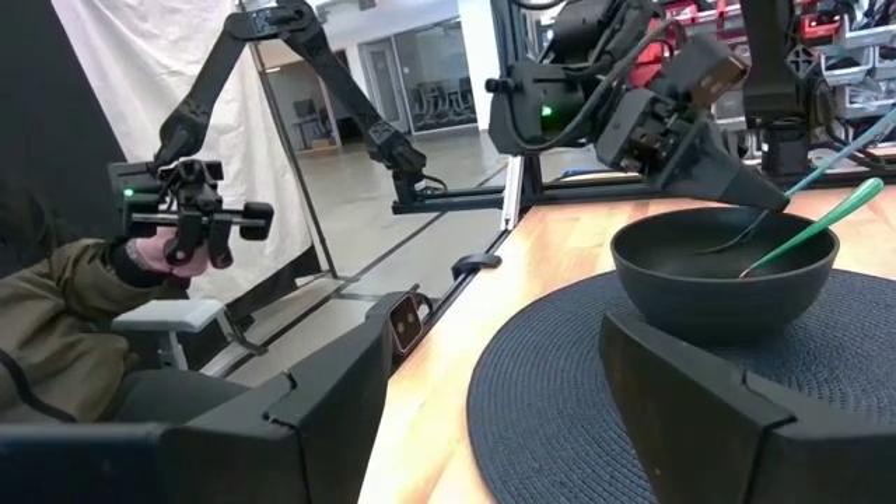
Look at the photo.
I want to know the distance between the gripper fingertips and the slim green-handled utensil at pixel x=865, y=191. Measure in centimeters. 35.0
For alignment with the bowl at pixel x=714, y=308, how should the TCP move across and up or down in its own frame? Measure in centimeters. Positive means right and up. 16.6, -8.3
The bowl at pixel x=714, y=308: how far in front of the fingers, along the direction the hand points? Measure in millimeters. 173
